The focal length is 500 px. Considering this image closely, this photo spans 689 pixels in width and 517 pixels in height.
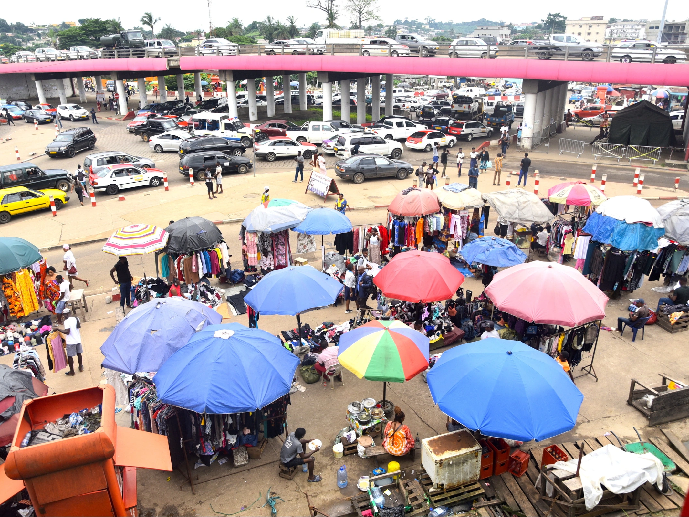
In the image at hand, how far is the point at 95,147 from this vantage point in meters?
36.1

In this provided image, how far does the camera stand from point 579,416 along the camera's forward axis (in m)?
9.68

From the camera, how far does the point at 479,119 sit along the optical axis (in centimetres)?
4305

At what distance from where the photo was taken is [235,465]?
8.55m

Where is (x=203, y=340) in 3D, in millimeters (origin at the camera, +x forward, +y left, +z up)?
(8147, 2296, -1329)

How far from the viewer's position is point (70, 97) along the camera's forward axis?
6735cm

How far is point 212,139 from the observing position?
30.1 metres

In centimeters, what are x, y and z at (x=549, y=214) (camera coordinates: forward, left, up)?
(1527, -616, 133)

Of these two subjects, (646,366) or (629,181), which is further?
(629,181)

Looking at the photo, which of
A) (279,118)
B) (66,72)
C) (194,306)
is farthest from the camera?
(66,72)

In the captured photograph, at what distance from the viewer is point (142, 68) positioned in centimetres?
4633

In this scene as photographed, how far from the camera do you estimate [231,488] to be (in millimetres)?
8084

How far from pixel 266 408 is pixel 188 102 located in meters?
46.4

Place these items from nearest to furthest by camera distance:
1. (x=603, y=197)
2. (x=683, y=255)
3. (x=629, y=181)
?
1. (x=683, y=255)
2. (x=603, y=197)
3. (x=629, y=181)

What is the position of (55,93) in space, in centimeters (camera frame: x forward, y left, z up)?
(6750, 3903, 2226)

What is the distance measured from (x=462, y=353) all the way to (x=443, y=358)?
0.41 m

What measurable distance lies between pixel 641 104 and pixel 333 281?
96.5 ft

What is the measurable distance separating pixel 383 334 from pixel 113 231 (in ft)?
48.9

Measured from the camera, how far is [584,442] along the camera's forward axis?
26.5 feet

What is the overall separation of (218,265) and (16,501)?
801 cm

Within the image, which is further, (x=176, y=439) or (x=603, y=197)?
(x=603, y=197)

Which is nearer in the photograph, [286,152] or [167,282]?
[167,282]

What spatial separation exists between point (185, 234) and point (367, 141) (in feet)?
60.6
